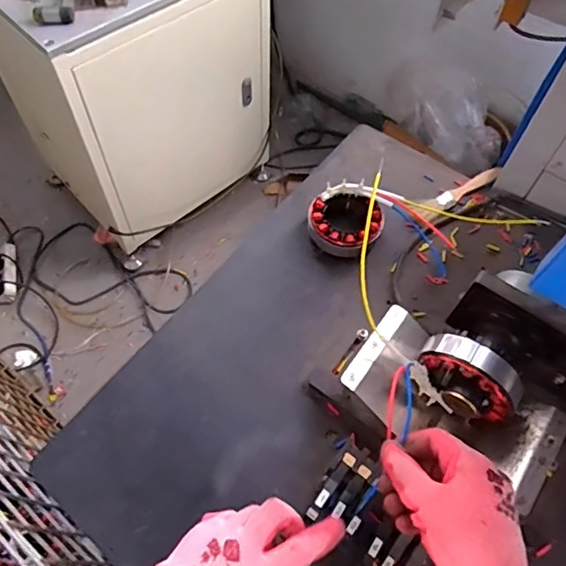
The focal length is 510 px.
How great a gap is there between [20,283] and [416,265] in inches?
49.92

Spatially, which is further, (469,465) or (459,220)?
(459,220)

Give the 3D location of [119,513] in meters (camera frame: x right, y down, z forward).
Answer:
(-0.153, 0.213, 0.492)

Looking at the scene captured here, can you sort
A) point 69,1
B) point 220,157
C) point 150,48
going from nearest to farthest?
point 69,1, point 150,48, point 220,157

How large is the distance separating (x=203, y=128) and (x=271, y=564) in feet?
3.713

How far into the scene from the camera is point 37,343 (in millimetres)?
1429

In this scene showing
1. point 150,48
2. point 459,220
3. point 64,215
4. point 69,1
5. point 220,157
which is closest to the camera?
point 459,220

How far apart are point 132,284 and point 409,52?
98.5cm

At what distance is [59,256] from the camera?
5.064 feet

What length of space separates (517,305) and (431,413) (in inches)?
5.19

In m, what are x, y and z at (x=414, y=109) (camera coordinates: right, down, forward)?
(0.343, -0.457, 1.332)

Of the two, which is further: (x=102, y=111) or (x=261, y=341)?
(x=102, y=111)

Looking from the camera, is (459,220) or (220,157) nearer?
(459,220)

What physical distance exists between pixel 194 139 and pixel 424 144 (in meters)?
0.611

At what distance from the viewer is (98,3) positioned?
0.918 metres

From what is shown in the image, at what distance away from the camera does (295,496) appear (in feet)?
1.652

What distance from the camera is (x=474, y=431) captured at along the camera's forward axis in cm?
49.7

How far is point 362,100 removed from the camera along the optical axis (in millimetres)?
1802

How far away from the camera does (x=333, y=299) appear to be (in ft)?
1.976

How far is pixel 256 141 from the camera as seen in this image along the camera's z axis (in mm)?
1489

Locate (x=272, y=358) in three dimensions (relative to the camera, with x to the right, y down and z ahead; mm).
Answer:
(-12, 81, 567)

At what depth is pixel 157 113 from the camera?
117.9 centimetres

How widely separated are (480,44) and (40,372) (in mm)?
1374
